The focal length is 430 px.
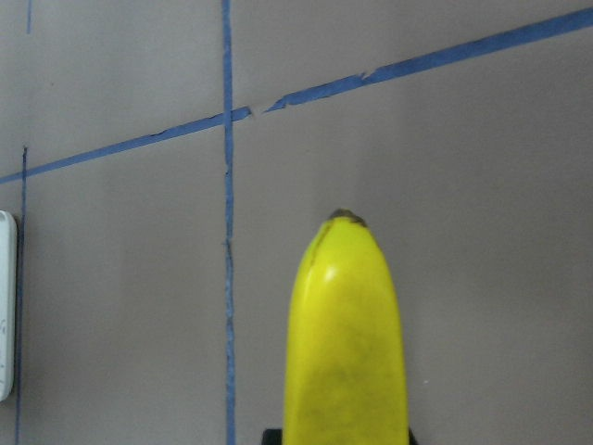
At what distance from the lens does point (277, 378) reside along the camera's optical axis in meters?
0.328

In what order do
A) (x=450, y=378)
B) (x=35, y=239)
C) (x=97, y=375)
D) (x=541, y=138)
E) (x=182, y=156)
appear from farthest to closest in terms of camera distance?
1. (x=35, y=239)
2. (x=97, y=375)
3. (x=182, y=156)
4. (x=450, y=378)
5. (x=541, y=138)

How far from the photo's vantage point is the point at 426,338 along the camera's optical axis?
0.264 meters

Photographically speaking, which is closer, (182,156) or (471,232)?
(471,232)

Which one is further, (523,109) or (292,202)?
(292,202)

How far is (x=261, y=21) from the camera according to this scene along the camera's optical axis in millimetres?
354

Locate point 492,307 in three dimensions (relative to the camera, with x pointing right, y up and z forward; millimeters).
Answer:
(111, -49, 243)

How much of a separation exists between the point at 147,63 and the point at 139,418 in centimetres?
35.9

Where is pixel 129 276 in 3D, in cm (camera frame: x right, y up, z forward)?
(-17.5, -5.8, 44.5)

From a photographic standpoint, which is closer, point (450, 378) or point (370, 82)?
point (450, 378)

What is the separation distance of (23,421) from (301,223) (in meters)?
0.516

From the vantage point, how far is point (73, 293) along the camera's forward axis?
1.666ft

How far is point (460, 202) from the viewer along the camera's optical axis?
0.256m

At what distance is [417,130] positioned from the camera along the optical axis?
27.3 centimetres

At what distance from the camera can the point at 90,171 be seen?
49.7 centimetres

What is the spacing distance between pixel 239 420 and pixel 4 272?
470mm

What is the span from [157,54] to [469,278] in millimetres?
366

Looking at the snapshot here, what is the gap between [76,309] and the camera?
0.502m

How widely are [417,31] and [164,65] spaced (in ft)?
0.854

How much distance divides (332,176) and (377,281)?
184 millimetres

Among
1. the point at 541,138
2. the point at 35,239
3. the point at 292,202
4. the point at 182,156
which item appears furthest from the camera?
the point at 35,239

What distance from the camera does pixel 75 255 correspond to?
1.668ft

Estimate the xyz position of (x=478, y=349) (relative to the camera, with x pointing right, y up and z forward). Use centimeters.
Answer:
(10.4, -7.4, 24.7)
